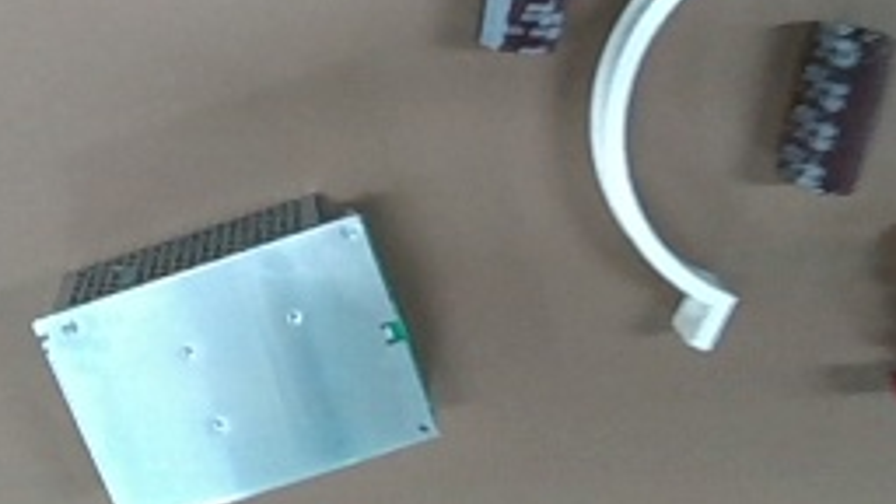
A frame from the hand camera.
Quick check: width of the dark brown cylindrical capacitor at (x=848, y=57)? Around 0.030 meters across.
Estimate the distance from the camera to the dark brown cylindrical capacitor at (x=848, y=57). About 0.502 meters.
Figure out the length of the dark brown cylindrical capacitor at (x=848, y=57). I'd put the dark brown cylindrical capacitor at (x=848, y=57) at 0.064 meters.
